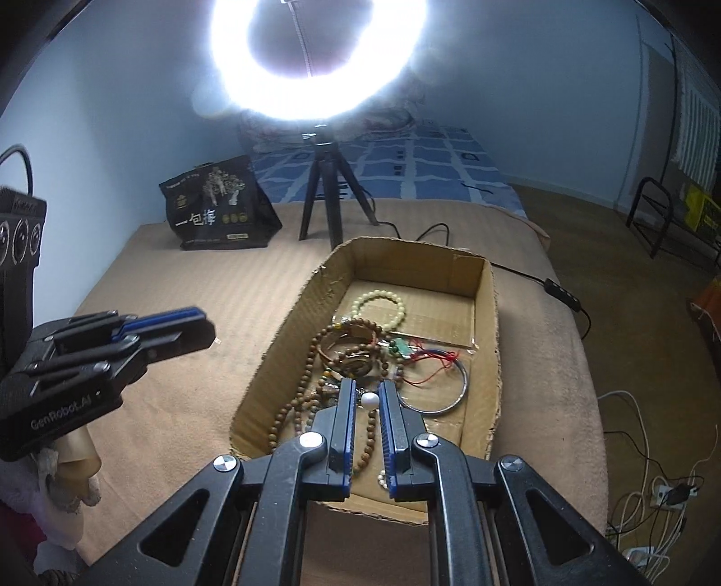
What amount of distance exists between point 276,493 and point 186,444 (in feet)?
0.817

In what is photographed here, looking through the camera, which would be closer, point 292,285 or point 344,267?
point 344,267

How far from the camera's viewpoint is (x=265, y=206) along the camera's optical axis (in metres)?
0.437

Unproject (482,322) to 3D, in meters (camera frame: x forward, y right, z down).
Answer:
(0.258, 0.122, 0.028)

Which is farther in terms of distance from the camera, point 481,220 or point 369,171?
point 369,171

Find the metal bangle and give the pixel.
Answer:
(465, 383)

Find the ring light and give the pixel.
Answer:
(315,108)

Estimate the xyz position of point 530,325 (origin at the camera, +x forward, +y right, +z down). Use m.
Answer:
(0.285, 0.203, 0.036)

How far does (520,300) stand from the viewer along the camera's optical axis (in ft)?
1.032

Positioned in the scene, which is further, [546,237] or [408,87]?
[408,87]

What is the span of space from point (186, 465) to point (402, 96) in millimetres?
1144

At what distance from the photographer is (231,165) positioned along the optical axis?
15.06 inches

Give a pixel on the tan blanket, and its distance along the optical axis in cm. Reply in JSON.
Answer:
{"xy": [180, 406], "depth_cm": 24.5}

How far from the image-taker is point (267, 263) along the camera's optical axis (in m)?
0.420

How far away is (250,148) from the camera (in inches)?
41.52

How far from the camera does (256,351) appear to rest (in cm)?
29.5

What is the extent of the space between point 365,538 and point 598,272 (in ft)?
3.993

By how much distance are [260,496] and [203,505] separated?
19 millimetres

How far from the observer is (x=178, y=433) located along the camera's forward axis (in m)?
0.222

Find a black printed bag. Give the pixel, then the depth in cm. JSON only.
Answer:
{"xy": [216, 207], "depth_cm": 43.8}

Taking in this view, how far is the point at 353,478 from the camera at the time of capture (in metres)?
0.185
